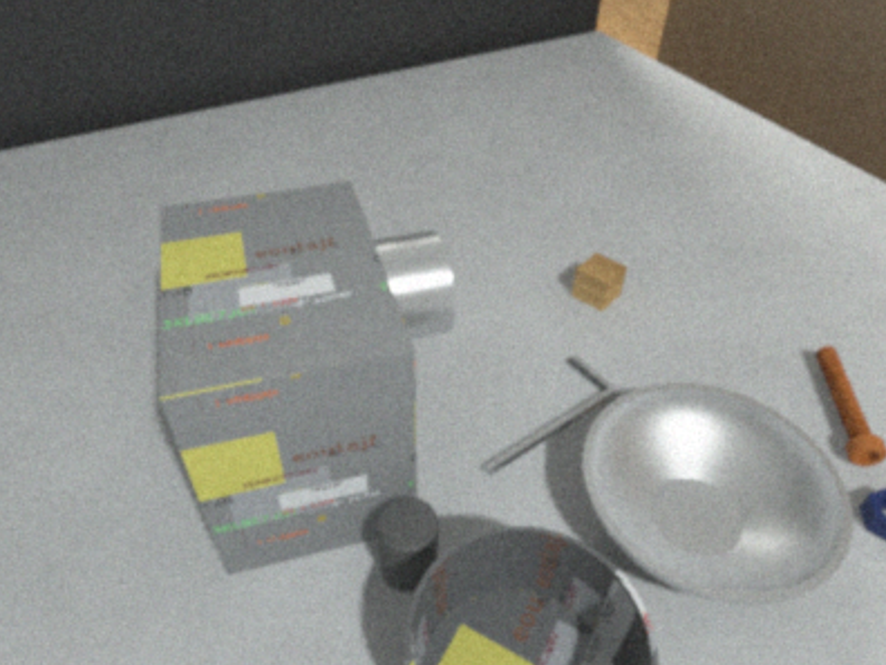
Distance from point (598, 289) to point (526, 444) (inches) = 4
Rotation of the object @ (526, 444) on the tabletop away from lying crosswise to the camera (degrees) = 37
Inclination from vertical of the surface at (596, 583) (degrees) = 2
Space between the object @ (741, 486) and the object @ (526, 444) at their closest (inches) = 1
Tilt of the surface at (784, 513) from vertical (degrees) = 55
